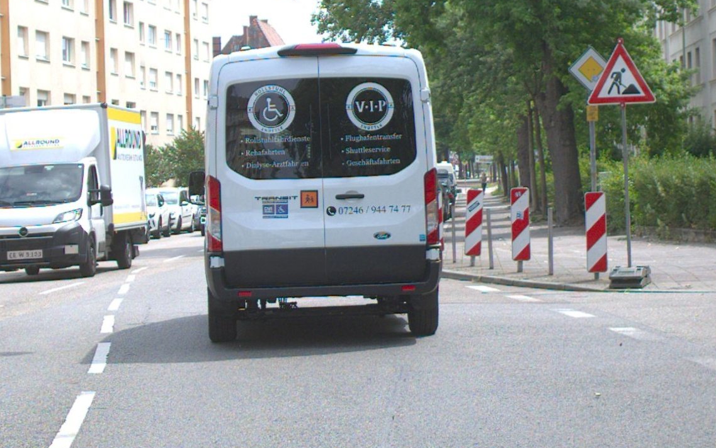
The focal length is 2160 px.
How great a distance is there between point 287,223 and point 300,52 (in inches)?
54.3

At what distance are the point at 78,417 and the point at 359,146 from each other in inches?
186

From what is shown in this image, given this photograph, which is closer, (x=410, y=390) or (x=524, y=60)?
(x=410, y=390)

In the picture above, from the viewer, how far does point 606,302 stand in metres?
23.0

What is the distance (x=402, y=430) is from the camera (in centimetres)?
1233

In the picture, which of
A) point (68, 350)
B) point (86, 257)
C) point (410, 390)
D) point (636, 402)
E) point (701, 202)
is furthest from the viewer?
point (701, 202)

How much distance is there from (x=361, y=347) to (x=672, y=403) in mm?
4729

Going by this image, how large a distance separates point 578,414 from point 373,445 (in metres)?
1.67

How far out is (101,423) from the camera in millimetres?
12914

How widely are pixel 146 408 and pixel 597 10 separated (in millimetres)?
41077

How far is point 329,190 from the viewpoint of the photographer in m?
17.3

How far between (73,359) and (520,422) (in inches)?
232

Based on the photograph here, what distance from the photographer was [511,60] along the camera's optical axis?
217ft

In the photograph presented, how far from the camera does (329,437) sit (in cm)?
1207

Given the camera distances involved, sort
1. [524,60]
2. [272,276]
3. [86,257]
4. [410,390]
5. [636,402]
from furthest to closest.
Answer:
[524,60] → [86,257] → [272,276] → [410,390] → [636,402]

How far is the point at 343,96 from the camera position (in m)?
17.5

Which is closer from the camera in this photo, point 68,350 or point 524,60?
point 68,350

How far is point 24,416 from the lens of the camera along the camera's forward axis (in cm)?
1334

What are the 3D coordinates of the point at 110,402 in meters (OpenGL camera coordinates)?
(-1.62, -1.16, -14.12)

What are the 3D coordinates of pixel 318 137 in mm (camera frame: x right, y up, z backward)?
(-318, 702, -17504)

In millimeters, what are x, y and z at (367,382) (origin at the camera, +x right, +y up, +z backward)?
(64, -1096, -14998)

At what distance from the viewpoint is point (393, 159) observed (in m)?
17.5

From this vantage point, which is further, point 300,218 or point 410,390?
point 300,218
